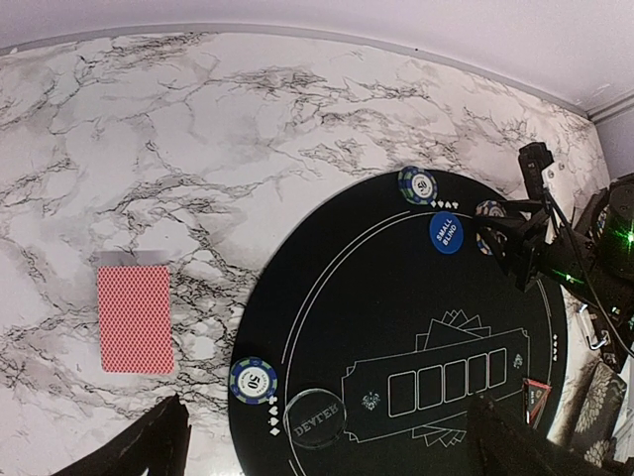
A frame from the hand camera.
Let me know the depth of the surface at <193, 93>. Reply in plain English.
From where the picture was taken, the surface at <193, 93> is about 0.301 m away.

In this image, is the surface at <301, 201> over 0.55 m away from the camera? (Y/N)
N

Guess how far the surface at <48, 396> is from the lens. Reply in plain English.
The estimated depth of the surface at <48, 396> from the camera is 0.215 m.

